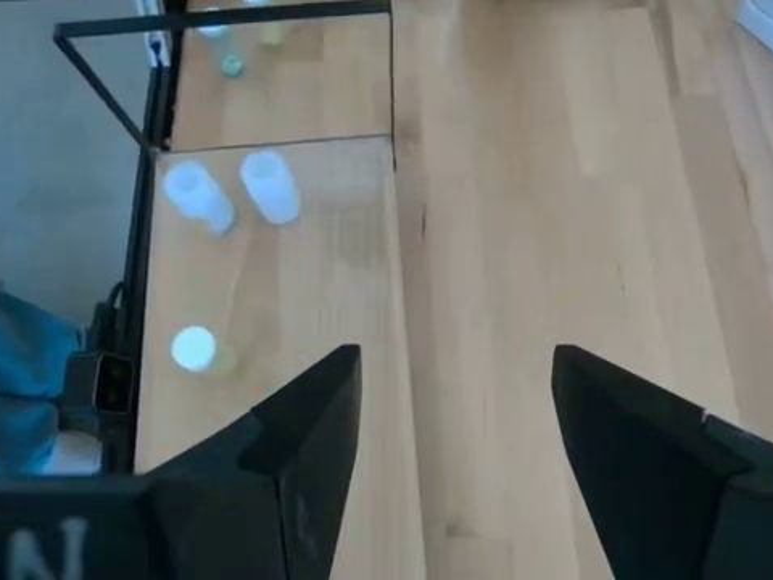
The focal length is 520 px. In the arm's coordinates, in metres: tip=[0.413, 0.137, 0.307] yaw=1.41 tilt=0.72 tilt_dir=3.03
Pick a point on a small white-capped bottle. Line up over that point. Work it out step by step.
Small white-capped bottle: pixel (266, 178)
Where the gripper would land: (428, 451)
Error right in the image ≈ -0.110 m
Error up in the image ≈ 0.173 m
Image right, in the arm's axes = (cos(yaw), sin(yaw)) = (cos(1.41), sin(1.41)) = (0.160, 0.987)
Image up, in the arm's axes = (-sin(yaw), cos(yaw)) = (-0.987, 0.160)
Move = error right * image right + error up * image up = -0.110 * (0.160, 0.987) + 0.173 * (-0.987, 0.160) = (-0.188, -0.081) m
New position = tip + move = (0.413, 0.137) + (-0.188, -0.081) = (0.225, 0.056) m
Length of the move = sqrt((-0.188)^2 + (-0.081)^2) = 0.205 m
Already lined up (within 0.02 m)? 0.205 >= 0.02, so no
